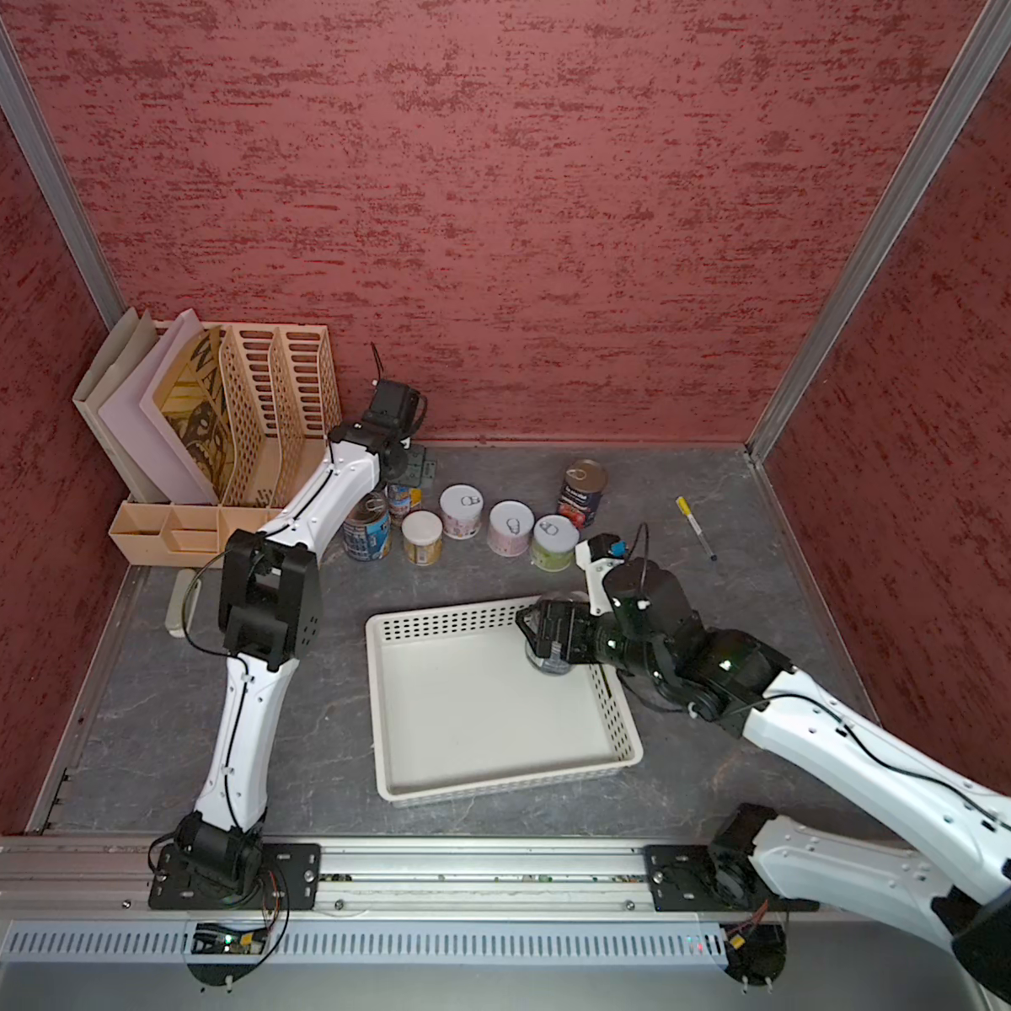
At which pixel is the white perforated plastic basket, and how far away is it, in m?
(461, 706), 0.901 m
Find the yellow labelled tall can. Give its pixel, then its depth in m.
(406, 496), 1.041 m
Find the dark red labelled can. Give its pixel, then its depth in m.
(585, 478), 1.039 m
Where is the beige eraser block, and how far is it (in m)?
(178, 608), 0.941 m
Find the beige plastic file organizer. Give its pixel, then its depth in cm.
(286, 380), 110.1 cm
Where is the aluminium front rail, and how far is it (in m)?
(366, 884), 0.763 m
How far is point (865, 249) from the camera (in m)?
0.93
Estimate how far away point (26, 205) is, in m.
0.82
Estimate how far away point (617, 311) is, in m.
1.03
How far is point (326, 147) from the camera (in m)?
0.83
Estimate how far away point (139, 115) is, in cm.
80.6
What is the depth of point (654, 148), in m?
0.83
